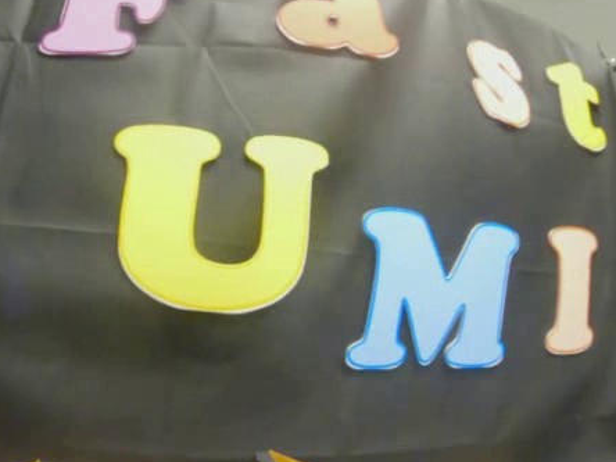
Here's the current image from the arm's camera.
Can you tell how far point <215, 7> is from the camera?
Approximately 0.776m.
Can you tell how far point <144, 457> is from the camera?
Approximately 0.623m.
Can you tell how far point <200, 276> is from the camera?
Approximately 0.683m.
Can you tell how far point <393, 335> is from the camera?
Approximately 0.781m.
Can you tell how far point <193, 50> is from the camera?
Approximately 0.757m.
